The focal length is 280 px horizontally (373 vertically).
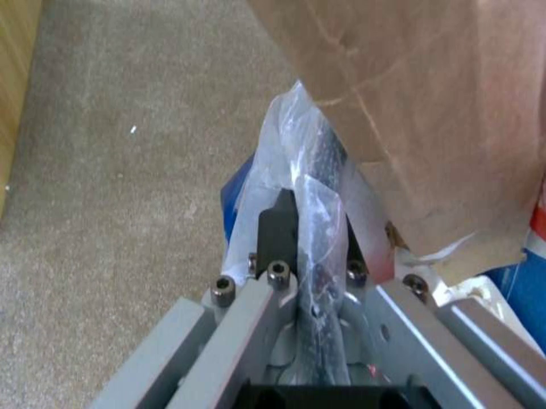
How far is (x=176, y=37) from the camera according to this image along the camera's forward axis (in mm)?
608

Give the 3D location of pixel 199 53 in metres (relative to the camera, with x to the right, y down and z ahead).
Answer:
(-0.160, -0.256, 0.612)

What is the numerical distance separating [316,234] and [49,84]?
58.8 centimetres

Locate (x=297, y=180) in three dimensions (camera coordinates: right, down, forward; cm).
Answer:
(1.2, -0.9, 12.7)

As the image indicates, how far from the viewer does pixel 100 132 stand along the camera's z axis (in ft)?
1.597

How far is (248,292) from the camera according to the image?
8.8 centimetres

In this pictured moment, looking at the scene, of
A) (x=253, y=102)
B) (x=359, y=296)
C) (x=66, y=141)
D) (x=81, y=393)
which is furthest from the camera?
(x=253, y=102)

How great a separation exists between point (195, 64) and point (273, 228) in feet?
1.844

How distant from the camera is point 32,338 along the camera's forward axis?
37.0 centimetres

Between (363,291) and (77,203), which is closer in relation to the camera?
(363,291)

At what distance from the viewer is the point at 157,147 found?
1.673 feet

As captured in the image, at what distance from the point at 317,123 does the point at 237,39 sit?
2.003 ft

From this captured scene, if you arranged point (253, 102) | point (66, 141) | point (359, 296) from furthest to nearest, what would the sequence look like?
point (253, 102)
point (66, 141)
point (359, 296)

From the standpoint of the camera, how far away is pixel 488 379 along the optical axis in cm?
6.1

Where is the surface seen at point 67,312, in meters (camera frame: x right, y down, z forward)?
(-0.289, 0.112, 0.389)

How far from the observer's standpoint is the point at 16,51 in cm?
47.1

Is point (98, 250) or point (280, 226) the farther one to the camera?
point (98, 250)

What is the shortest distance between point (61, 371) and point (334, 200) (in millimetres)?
431

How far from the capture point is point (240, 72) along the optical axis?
2.071 ft

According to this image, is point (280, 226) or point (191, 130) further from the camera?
point (191, 130)

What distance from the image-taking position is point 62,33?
53.0 cm

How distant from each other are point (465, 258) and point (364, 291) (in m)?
0.092

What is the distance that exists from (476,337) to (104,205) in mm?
499
